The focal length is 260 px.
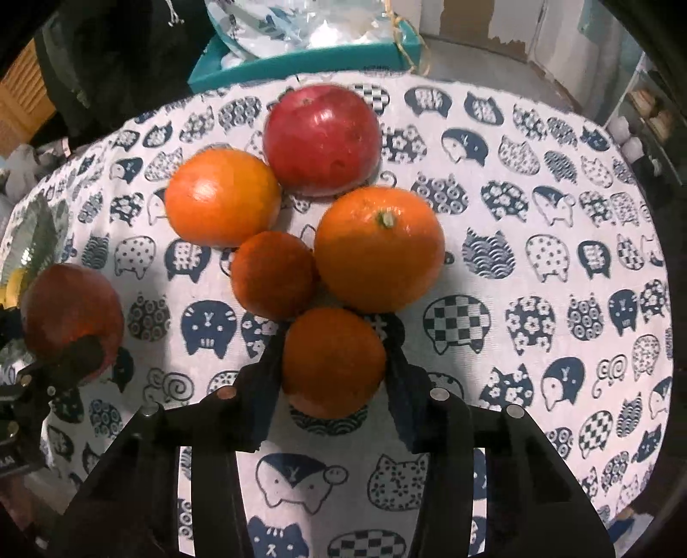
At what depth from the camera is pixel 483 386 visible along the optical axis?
0.120 meters

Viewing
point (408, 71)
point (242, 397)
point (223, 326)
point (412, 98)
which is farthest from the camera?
point (408, 71)

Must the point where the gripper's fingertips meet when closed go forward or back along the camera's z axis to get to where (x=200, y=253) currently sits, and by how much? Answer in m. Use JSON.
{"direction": "forward", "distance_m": 0.034}

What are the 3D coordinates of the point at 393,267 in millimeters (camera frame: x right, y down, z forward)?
(24, -4, 104)

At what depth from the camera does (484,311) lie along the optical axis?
0.135 metres

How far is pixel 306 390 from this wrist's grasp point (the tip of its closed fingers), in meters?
0.040

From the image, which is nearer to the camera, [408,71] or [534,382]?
[534,382]

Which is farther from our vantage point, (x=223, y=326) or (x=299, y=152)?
(x=223, y=326)

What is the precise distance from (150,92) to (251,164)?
1.938 feet

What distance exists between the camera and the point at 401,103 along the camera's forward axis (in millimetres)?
173

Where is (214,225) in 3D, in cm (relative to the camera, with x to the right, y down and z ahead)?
(-5.6, -2.5, 11.7)

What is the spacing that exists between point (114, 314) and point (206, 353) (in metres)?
0.061

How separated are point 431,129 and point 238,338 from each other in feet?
0.654

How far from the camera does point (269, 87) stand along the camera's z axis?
18.2 centimetres

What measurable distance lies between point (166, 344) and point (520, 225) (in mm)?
251

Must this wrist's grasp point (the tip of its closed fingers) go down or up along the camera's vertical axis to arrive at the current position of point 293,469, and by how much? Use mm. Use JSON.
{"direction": "down", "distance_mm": 66}

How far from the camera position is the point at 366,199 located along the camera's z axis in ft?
0.360

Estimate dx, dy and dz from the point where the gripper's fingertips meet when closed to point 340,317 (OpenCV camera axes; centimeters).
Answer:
(0.2, -2.1, -2.7)

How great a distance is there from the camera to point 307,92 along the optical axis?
0.120 metres

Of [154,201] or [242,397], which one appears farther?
[154,201]

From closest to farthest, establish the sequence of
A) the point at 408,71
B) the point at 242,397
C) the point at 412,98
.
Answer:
the point at 242,397 → the point at 412,98 → the point at 408,71

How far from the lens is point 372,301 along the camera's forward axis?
0.113 metres

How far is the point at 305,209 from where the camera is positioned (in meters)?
0.166

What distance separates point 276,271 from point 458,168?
5.80 inches

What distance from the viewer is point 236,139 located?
0.606 ft

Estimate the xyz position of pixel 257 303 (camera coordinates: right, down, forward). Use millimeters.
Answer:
(-35, 12, 121)

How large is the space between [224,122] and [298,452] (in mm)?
247
